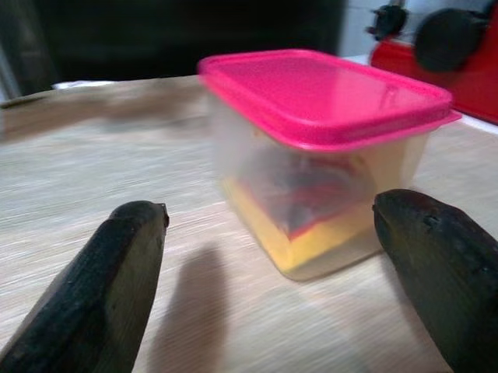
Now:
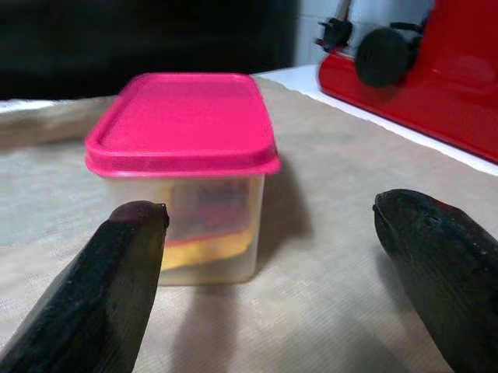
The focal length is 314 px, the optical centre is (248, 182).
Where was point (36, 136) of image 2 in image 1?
[98, 111]
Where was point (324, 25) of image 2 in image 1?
[376, 13]
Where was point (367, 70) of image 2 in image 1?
[425, 55]
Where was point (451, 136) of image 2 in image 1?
out of view
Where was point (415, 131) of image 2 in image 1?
[476, 120]
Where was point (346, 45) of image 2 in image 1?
[398, 33]
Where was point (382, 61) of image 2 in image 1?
[443, 45]
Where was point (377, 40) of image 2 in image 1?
[438, 22]
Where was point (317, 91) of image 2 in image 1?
hidden
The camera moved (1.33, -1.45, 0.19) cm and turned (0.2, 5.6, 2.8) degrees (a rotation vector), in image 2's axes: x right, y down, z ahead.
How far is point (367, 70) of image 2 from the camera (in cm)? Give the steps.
Same point in image 1: (425, 55)
Lens distortion: small
With the camera's turn undone = (425, 55) rotated by (-0.2, -5.6, -2.8) degrees = (380, 55)
Disparity in y = 55 - 70 = -15 px
Pixels from centre = 55 - 182 = -127 px
Depth = (focal length * move down - pixels from centre * move ahead) / disparity = (314 * (-1.45) - (-127) * 0.19) / (-15) = (-455.3 - (-24.13)) / (-15) = -431.17 / (-15) = 28.7 cm
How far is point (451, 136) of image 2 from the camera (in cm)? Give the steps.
Same point in image 1: out of view, so can't triangulate
Depth ≈ 24.5 cm
